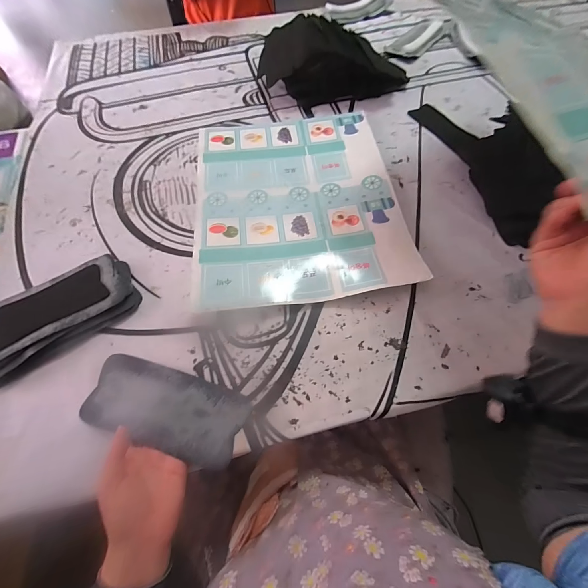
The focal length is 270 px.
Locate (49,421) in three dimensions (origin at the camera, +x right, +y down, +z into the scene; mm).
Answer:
(-345, 180, 388)

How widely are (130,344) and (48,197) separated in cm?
38.0

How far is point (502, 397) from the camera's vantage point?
307 millimetres

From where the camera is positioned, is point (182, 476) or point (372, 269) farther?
point (372, 269)

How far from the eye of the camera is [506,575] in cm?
22.8

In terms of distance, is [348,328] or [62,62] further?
[62,62]

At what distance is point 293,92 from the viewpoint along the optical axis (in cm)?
68.0

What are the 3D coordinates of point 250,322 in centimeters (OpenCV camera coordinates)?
(-7.0, 4.6, 43.8)

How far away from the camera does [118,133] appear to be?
0.64 metres

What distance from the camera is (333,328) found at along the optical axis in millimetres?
440

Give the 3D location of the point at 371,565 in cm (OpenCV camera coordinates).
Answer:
(6.7, 23.5, 23.8)

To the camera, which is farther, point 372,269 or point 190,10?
point 190,10

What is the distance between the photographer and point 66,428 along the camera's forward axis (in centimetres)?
38.7

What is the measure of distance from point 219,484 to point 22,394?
34.9 cm

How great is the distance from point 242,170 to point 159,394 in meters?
0.46

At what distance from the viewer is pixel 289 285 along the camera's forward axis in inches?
18.07

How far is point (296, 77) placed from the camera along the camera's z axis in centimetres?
64.4

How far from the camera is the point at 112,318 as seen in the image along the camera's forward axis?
43.2cm

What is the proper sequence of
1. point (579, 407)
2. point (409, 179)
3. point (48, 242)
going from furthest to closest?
point (409, 179) → point (48, 242) → point (579, 407)

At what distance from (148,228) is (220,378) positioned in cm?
32.0

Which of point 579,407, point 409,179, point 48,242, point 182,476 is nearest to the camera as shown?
point 579,407

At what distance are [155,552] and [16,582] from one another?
632mm

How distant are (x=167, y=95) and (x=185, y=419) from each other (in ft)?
2.57
